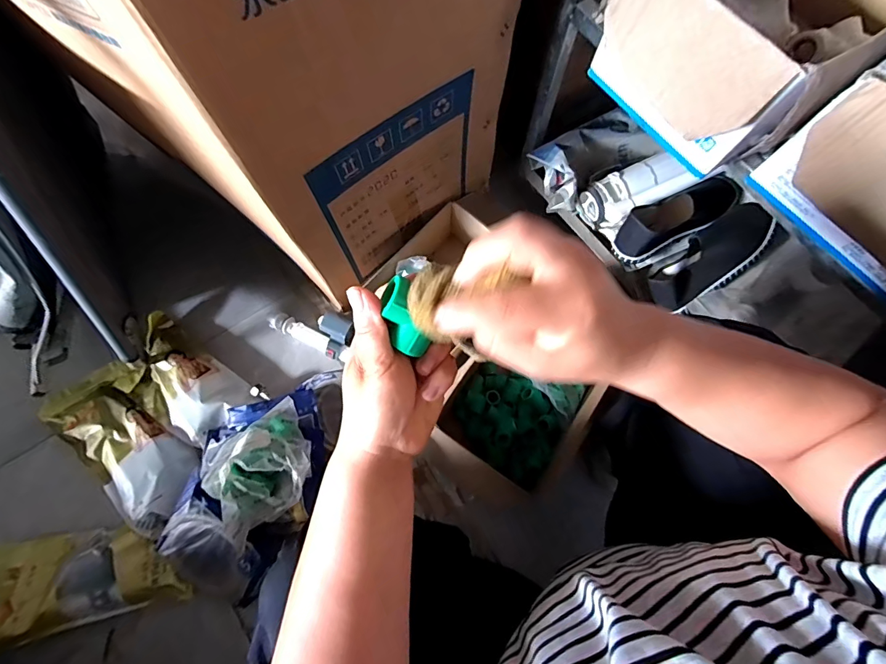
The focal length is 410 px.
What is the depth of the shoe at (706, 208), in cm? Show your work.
Edges: (613, 251), (736, 182)
Physical size across the line of sight ~ 26.6 cm
Size in pixels = sqrt((736 - 613)**2 + (251 - 182)**2) = 141 px
Depth = focal length * physical size / size in pixels = 410 * 26.6 / 141 = 77.3 cm
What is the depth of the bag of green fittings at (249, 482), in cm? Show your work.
Edges: (213, 498), (309, 440)
Physical size across the line of sight ~ 17.7 cm
Size in pixels = sqrt((309 - 213)**2 + (498 - 440)**2) = 112 px
Depth = focal length * physical size / size in pixels = 410 * 17.7 / 112 = 64.8 cm
